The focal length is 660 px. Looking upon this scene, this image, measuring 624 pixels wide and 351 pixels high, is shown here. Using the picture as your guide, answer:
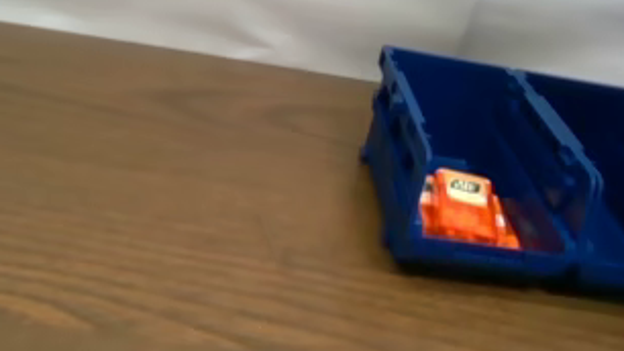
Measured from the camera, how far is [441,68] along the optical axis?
0.481m

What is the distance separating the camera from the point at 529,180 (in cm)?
42.8

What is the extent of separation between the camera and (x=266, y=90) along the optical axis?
56.6cm

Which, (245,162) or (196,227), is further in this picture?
(245,162)

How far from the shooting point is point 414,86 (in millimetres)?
485

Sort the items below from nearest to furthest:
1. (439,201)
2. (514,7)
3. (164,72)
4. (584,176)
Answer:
(584,176), (439,201), (164,72), (514,7)

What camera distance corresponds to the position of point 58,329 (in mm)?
301

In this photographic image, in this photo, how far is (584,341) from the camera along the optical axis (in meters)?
0.384

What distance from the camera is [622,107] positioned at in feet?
1.657

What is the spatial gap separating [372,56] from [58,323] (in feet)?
1.286

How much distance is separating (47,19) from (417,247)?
1.304 ft

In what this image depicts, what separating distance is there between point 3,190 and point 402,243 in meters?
0.235

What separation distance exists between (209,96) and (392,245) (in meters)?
0.217

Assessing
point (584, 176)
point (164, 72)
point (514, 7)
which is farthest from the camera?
point (514, 7)

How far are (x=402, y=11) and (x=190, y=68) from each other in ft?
0.626

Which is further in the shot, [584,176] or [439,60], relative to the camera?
[439,60]

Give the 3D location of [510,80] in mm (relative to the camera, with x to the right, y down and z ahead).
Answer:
(137, -66, 478)

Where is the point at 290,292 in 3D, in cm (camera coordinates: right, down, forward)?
(-1.2, 6.4, 36.2)

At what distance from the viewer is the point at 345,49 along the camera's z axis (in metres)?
0.602

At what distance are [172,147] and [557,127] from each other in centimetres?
25.0

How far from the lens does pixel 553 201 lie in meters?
0.405

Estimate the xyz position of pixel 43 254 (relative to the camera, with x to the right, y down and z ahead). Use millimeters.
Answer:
(-144, 42, 341)
